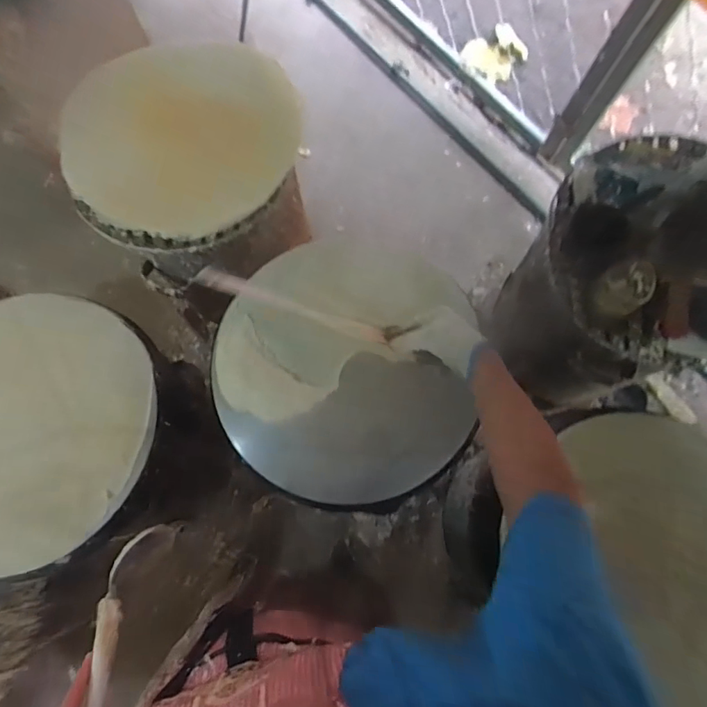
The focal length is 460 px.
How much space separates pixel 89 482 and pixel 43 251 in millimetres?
1407

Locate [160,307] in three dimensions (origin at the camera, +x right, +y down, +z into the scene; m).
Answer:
(-0.635, -0.152, 1.508)

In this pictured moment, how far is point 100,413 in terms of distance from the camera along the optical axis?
0.647 metres

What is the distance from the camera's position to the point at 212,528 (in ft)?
4.476

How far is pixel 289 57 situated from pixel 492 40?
930 mm

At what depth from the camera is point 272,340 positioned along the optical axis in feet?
2.176

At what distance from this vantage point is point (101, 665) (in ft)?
1.710

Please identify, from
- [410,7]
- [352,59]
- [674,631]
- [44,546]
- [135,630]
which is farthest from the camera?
[410,7]

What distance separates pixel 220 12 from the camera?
7.089ft

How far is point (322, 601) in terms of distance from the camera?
0.704 meters

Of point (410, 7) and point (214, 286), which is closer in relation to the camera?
point (214, 286)

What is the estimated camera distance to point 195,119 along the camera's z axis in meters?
0.919

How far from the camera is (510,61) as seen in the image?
2.037 m

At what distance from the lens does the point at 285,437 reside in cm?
63.3

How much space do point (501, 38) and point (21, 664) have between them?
264.6cm

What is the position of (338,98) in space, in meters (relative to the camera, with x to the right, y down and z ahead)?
(-0.064, -1.083, 1.947)

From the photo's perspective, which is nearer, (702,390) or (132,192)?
(132,192)

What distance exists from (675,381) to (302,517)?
137.5 cm

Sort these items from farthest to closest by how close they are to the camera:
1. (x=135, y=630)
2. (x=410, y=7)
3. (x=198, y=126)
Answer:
(x=410, y=7) > (x=135, y=630) > (x=198, y=126)

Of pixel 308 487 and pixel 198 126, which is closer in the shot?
pixel 308 487

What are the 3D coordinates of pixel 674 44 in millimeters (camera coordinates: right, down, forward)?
(1489, -1434, 2125)

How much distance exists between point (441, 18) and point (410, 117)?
24.15 inches

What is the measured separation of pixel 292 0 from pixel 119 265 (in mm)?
1433
